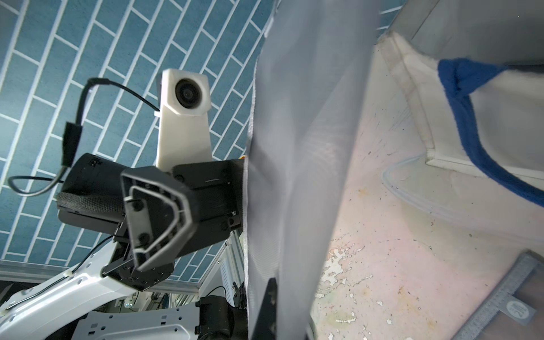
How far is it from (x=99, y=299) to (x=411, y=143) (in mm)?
547

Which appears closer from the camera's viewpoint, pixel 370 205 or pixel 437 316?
pixel 437 316

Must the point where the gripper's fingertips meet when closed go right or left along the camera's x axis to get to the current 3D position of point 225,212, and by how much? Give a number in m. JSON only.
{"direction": "left", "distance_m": 0.042}

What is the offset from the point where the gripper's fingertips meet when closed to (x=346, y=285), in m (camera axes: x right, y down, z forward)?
(0.133, 0.137, 0.257)

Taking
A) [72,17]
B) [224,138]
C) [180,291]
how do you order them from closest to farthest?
[72,17] → [224,138] → [180,291]

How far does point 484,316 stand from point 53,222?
2.883 ft

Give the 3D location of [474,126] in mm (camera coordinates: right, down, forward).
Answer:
(153, -36, 146)

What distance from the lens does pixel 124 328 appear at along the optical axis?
1.077 ft

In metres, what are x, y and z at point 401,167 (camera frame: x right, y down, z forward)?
(0.239, -0.015, 0.359)

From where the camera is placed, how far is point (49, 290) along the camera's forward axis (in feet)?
0.82

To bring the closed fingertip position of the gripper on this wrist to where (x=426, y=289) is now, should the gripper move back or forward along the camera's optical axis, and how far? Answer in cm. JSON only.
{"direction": "forward", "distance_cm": 17.6}

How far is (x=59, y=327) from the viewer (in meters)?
0.27

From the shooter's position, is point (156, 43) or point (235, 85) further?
point (235, 85)

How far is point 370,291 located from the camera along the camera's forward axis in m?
0.32

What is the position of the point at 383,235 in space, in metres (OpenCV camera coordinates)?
(0.193, 0.098, 0.339)

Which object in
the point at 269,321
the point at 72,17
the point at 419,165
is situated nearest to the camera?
the point at 269,321

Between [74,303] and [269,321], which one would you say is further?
[74,303]

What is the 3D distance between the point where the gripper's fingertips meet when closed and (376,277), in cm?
30.6

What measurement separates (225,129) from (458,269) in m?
0.56

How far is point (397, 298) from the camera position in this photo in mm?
291

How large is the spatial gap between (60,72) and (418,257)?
2.393ft

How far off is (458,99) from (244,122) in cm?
50.7

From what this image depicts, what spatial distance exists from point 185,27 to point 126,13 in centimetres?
10.9

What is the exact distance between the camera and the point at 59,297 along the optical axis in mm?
245

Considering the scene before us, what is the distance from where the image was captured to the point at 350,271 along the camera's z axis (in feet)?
1.18

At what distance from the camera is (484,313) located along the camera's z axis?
22.6 centimetres

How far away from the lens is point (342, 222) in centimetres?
40.5
